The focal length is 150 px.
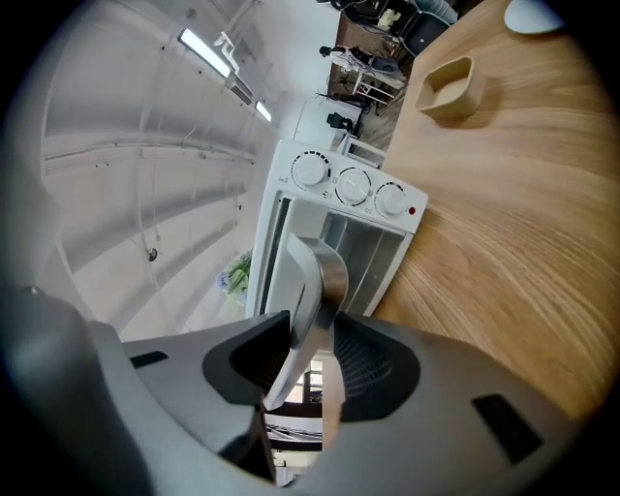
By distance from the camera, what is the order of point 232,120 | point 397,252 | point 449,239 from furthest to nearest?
point 232,120 → point 397,252 → point 449,239

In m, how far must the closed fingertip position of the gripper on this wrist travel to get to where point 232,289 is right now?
0.268

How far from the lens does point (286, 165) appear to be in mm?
188

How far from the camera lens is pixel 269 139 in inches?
187.50

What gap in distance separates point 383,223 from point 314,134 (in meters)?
6.031

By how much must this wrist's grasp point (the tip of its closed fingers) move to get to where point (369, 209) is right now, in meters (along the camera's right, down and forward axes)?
(0.092, -0.104, 0.105)

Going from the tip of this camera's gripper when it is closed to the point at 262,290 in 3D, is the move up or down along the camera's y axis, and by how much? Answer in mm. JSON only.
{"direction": "down", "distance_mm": 34}

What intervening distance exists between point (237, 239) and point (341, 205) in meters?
7.261

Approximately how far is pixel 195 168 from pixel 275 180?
153.82 inches

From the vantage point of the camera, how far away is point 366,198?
8.08 inches

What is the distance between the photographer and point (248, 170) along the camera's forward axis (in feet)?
17.209

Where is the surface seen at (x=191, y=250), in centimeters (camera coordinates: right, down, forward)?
(-348.6, 20.0, 346.9)

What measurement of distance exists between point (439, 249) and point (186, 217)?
4.335m

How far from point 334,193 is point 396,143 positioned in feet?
1.338

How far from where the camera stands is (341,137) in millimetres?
4485

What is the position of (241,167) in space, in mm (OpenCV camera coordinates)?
(-2595, -2763, 4639)

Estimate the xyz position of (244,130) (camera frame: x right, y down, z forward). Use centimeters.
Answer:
(-213.9, -351.8, 363.3)

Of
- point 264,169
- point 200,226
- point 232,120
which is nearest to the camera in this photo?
point 232,120

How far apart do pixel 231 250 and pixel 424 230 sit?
7.158m

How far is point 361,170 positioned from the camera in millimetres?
193

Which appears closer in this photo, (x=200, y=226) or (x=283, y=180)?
(x=283, y=180)

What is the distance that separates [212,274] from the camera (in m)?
4.968

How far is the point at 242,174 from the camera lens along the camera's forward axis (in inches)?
195.32

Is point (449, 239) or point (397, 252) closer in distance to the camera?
point (449, 239)

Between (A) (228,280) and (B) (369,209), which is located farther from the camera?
(A) (228,280)

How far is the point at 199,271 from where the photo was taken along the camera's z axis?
4.019 meters

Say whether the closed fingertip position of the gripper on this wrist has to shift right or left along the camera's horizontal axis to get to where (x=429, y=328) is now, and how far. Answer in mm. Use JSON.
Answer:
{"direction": "right", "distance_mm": 182}
